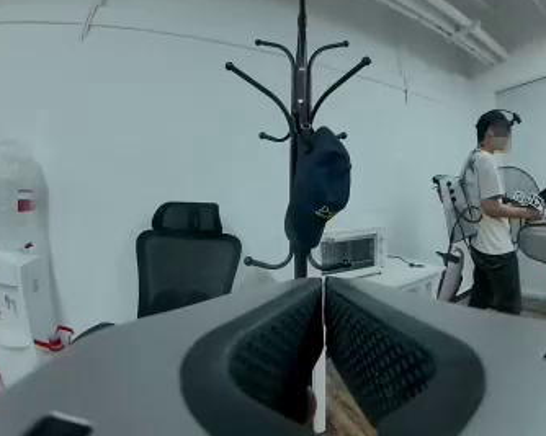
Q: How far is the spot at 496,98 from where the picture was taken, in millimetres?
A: 2088 millimetres from the camera.
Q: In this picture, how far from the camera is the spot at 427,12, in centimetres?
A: Its depth is about 140.3 centimetres.
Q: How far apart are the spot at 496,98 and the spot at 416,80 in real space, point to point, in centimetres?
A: About 145.0 centimetres apart.
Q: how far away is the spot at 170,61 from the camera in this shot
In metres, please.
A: Somewhere near 1.320 metres.
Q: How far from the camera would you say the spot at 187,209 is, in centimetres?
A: Its depth is about 133.0 centimetres.
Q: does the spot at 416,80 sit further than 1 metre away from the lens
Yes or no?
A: yes
